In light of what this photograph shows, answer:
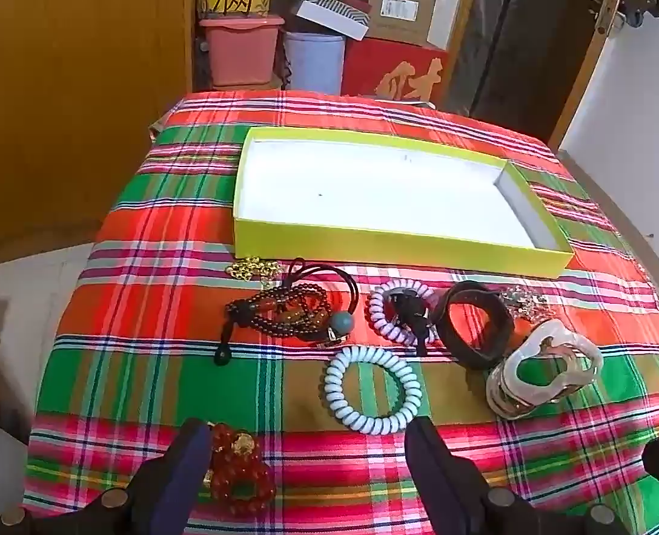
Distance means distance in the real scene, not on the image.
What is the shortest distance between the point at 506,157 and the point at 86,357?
0.520 meters

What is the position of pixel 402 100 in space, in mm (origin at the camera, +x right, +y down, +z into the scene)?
(269, -623, 1259)

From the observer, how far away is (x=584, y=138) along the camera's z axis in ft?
5.412

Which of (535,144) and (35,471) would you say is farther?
(535,144)

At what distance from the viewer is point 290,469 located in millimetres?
161

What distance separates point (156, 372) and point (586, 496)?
10.85 inches

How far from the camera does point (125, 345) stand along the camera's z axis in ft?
0.632

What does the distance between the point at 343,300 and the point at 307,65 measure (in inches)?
39.12

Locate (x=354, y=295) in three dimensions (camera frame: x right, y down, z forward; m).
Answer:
(0.016, 0.018, 0.240)

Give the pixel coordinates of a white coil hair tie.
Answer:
(371, 397)

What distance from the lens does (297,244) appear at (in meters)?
0.247

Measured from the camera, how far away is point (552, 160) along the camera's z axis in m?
0.503

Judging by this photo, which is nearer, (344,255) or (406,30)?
(344,255)

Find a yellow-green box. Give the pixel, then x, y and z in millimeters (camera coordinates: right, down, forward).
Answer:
[392,248], at (44, -14, 259)

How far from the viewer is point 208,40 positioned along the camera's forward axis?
32.35 inches

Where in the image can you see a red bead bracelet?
(241, 471)

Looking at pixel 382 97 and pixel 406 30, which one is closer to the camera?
pixel 406 30

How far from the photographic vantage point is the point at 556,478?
0.169m

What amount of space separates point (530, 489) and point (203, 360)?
205 mm

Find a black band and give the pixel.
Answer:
(475,328)

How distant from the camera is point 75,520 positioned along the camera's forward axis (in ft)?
0.169
